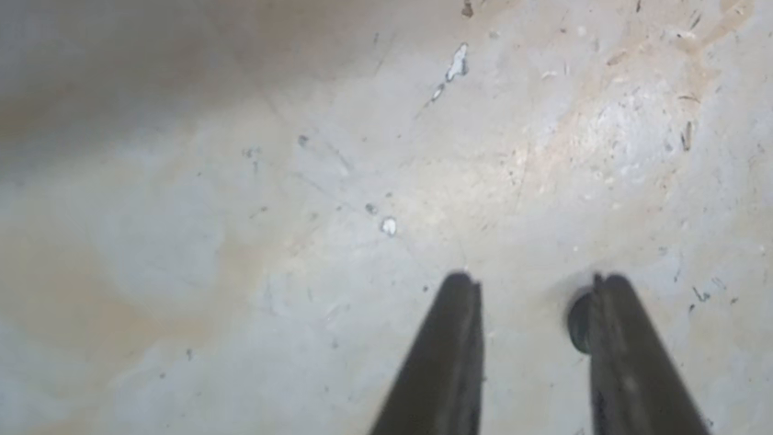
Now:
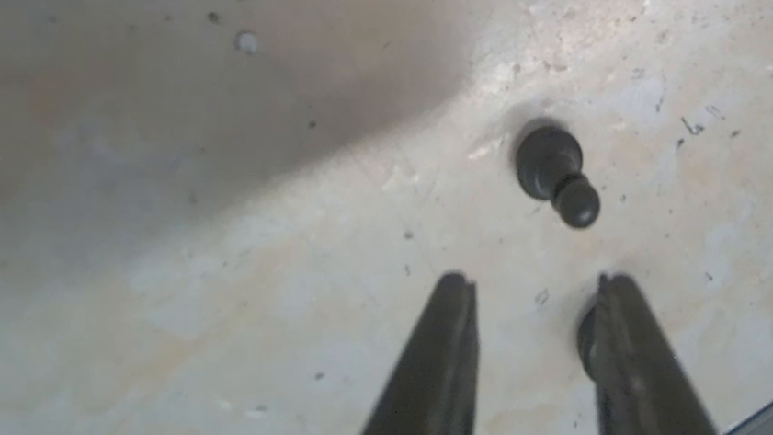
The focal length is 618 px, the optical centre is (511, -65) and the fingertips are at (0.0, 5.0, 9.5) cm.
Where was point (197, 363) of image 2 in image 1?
out of view
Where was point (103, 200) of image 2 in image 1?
[274, 345]
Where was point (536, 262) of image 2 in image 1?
[576, 404]
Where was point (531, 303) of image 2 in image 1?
out of view
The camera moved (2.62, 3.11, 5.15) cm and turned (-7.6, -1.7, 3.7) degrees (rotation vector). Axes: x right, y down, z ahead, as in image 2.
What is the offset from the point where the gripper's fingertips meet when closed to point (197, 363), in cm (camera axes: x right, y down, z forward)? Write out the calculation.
In image 1: out of view, so can't triangulate
Estimated depth ~ 12.2 cm
Right of the camera ~ -6.3 cm
Down from the camera ~ 7.9 cm
From the fingertips = (right, down, depth) - fingertips = (-6.3, 7.9, 12.2) - (0.0, 5.0, 9.5) = (-6.3, 2.9, 2.7) cm
Would the fingertips close on that exact spot? no
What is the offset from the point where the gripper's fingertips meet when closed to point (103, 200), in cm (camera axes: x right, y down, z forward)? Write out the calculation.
In image 1: (274, 345)
Lens distortion: small
Without the rotation = (274, 345) rotated by (7.6, 1.7, -3.7) degrees = (334, 245)
Shift in x = 334 - 103 = 231 px
Pixels from centre = 334 - 511 = -177 px
Depth = (focal length * move right - pixels from centre * move ahead) / shift = (618 * 2.62 - (-177) * 5.15) / 231 = (1619.16 - (-911.55)) / 231 = 2530.71 / 231 = 11.0 cm
Right of the camera ~ -7.3 cm
Down from the camera ~ 4.4 cm
From the fingertips = (right, down, depth) - fingertips = (-7.3, 4.4, 11.0) - (0.0, 5.0, 9.5) = (-7.3, -0.6, 1.5) cm
Would the fingertips close on that exact spot? no
